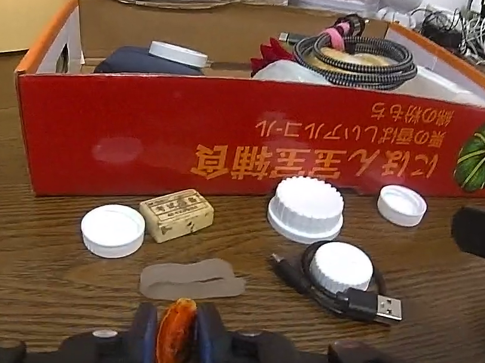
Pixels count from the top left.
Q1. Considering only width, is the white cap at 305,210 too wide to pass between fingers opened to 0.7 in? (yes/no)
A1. Yes.

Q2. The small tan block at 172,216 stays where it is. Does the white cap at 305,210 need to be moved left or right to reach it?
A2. Left.

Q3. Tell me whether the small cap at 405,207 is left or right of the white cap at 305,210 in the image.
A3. Right.

